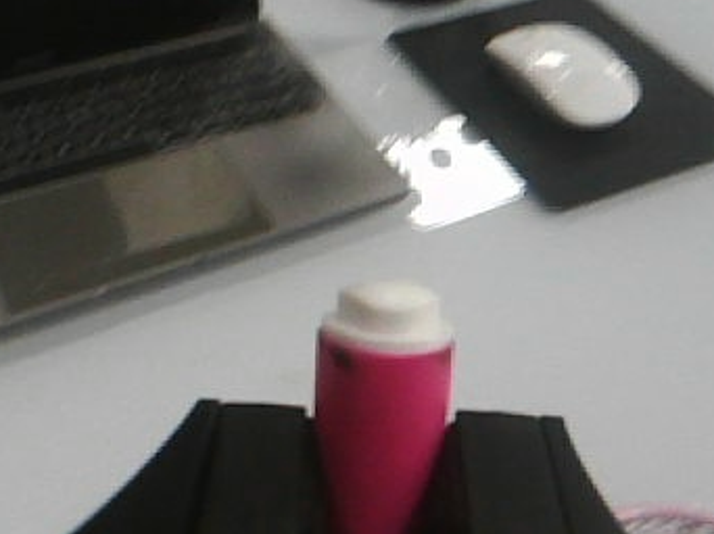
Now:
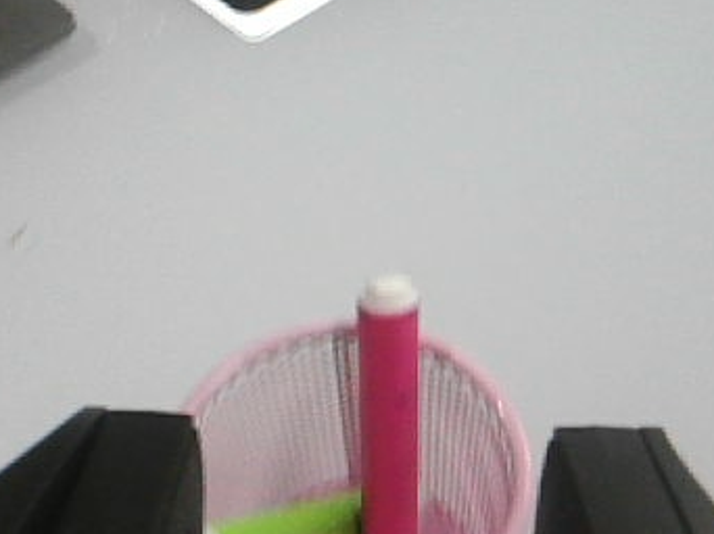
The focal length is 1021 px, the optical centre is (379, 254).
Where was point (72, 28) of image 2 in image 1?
[406, 192]
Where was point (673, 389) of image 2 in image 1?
out of view
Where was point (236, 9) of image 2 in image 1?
[549, 203]
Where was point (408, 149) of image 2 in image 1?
[696, 361]
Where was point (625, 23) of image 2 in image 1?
out of view
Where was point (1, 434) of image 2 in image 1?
hidden
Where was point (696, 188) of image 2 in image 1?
out of view
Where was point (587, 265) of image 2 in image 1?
out of view
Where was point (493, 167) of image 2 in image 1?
out of view
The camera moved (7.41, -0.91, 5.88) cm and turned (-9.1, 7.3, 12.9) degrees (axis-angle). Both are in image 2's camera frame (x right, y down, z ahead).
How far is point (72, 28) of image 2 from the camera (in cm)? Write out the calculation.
In image 1: (406, 192)
Lens distortion: small
Without the rotation = (406, 192) rotated by (9.1, -7.3, -12.9) degrees = (242, 37)
Disparity in x = 242 - 72 = 170 px
Pixels from centre = 242 - 379 = -137 px
Depth = (focal length · move right - pixels from centre · move ahead) / disparity = (1021 · 7.41 - (-137) · 5.88) / 170 = (7565.61 - (-805.56)) / 170 = 8371.17 / 170 = 49.2 cm
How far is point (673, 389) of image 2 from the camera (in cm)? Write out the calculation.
In image 1: out of view, so can't triangulate
Estimated depth ≈ 36.6 cm
